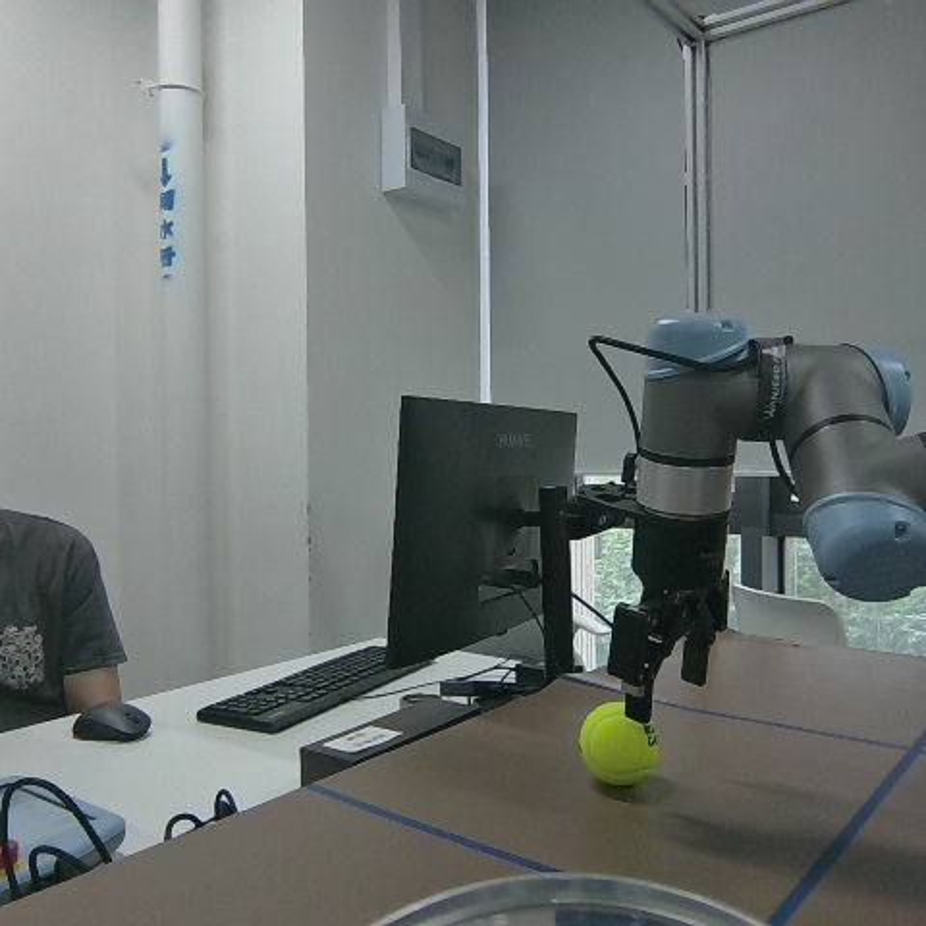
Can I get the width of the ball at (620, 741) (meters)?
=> The ball at (620, 741): about 0.066 meters.
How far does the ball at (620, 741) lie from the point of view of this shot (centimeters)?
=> Approximately 73.5 centimeters.
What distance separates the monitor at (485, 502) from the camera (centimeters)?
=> Somewhere near 119.6 centimeters.
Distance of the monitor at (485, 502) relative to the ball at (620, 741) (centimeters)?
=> 50.8 centimeters
